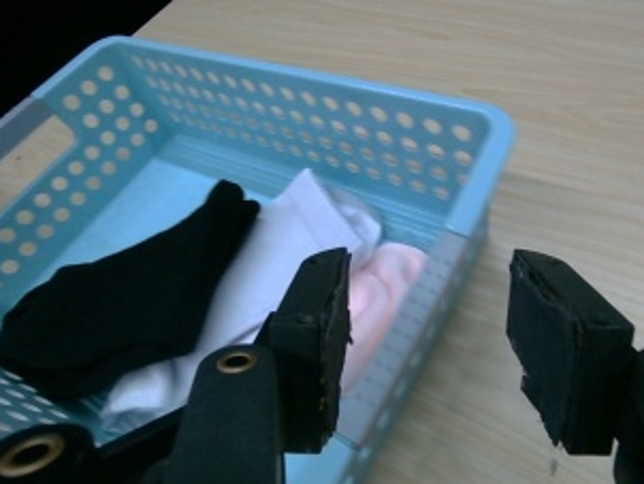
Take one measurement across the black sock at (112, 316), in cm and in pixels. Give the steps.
True span ~ 13.7 cm
Edges: (14, 370), (237, 249)
Apparent span = sqrt((237 - 14)**2 + (370 - 249)**2) = 254 px
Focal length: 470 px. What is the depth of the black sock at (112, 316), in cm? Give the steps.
Distance = focal length * true span / apparent span = 470 * 13.7 / 254 = 25.4 cm
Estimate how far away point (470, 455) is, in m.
0.20
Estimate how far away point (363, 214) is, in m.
0.27
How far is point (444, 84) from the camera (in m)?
0.34
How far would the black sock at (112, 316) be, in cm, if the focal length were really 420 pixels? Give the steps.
Distance = focal length * true span / apparent span = 420 * 13.7 / 254 = 22.7 cm
